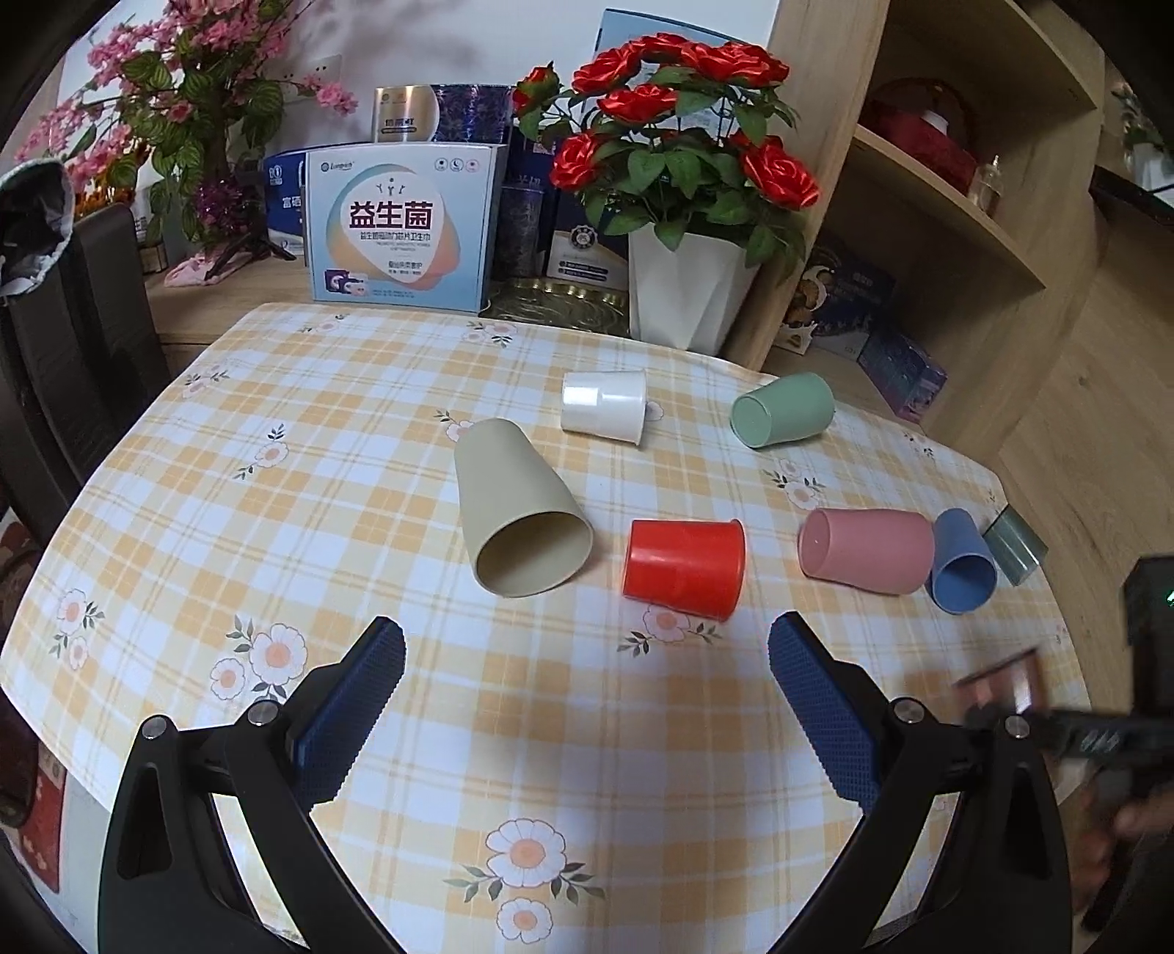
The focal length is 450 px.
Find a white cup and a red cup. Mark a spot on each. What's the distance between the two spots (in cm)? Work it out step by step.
White cup: pixel (601, 402), depth ≈ 35.5 cm
Red cup: pixel (679, 564), depth ≈ 25.0 cm
Gap in the image plane ≈ 11.8 cm
Depth gap = 35.5 - 25.0 = 10.5 cm
Total distance = √(gap in the image plane² + depth gap²) = √(11.8² + 10.5²) = 15.8 cm
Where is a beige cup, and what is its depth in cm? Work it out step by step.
Location: (527, 534)
Edges: (464, 433), (553, 587)
Size in the image = √((553 - 464)² + (587 - 433)²) = 178 px
Physical size ≈ 11.6 cm
Depth = focal length · physical size / size in the image = 450 · 11.6 / 178 = 29.3 cm
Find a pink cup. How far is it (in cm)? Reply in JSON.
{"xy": [882, 551], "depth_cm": 28.7}
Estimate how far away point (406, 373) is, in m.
0.410
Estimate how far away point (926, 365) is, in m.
0.581
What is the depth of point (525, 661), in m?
0.242
